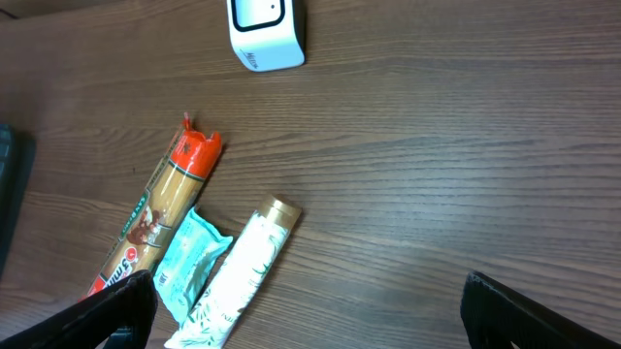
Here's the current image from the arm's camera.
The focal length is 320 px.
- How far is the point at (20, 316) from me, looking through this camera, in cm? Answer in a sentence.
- From the viewpoint of this photo, the point at (20, 316) is 52.2 cm away.
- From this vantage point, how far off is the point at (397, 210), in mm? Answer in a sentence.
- In camera coordinates, the point at (397, 210) has a depth of 355 mm.
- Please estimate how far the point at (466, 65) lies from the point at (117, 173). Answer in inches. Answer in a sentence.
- The direct distance between the point at (466, 65) and the point at (117, 173) works out to 20.9 in.
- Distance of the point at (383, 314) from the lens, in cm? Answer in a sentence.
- The point at (383, 314) appears at a camera distance of 33.9 cm.
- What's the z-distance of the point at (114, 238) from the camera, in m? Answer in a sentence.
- Measured from the camera, the point at (114, 238) is 0.486 m away.
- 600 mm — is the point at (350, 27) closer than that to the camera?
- yes
